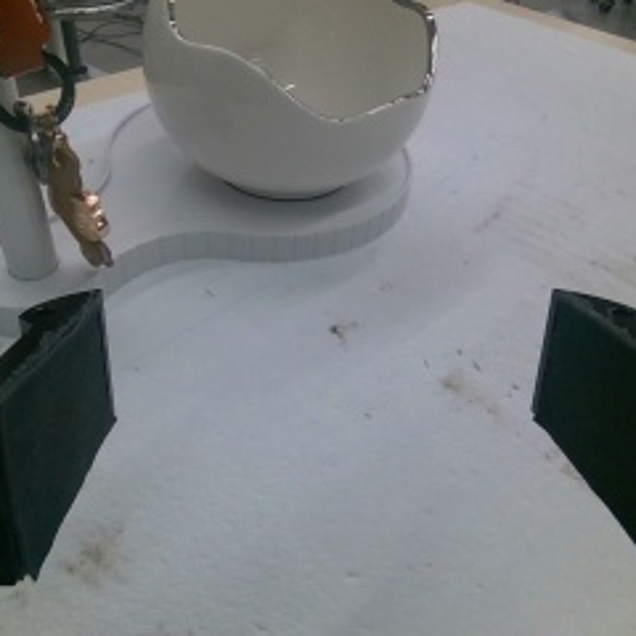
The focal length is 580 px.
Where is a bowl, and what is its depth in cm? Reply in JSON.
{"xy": [247, 104], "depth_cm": 22.9}
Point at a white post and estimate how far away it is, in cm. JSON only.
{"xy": [14, 197], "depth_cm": 21.3}
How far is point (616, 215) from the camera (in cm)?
32.8
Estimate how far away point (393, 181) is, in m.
0.31
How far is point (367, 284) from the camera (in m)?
0.27
